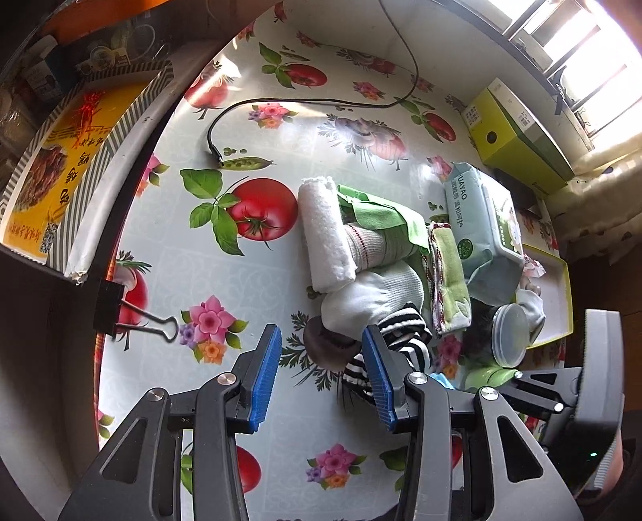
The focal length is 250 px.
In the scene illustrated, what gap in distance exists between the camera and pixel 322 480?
17.4 centimetres

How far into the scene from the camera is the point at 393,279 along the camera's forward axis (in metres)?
0.200

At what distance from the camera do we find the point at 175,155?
8.18 inches

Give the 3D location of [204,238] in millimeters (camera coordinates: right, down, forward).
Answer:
(-104, -28, 205)

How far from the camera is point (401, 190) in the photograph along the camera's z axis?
0.273 metres

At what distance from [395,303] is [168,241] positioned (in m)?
0.210

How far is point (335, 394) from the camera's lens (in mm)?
201

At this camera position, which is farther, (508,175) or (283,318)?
(508,175)

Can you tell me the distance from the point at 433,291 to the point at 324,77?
34.8 cm

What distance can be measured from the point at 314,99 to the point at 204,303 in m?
0.286

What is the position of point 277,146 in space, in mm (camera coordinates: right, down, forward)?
(-46, -135, 246)

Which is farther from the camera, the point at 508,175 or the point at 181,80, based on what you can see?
the point at 508,175

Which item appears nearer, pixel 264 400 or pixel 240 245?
pixel 264 400

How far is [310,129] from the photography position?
264mm

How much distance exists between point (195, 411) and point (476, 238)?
279 mm

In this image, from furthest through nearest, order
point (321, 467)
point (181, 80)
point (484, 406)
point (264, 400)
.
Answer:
point (181, 80)
point (321, 467)
point (264, 400)
point (484, 406)

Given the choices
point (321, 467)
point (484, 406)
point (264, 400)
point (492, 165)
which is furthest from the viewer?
point (492, 165)

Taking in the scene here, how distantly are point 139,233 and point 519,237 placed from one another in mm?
421

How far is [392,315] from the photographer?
0.613 feet

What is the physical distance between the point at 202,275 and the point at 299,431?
163 mm

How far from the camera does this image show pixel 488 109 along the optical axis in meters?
0.310

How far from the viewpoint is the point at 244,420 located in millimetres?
64

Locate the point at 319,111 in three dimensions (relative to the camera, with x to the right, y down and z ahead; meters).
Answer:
(0.000, -0.206, 0.276)
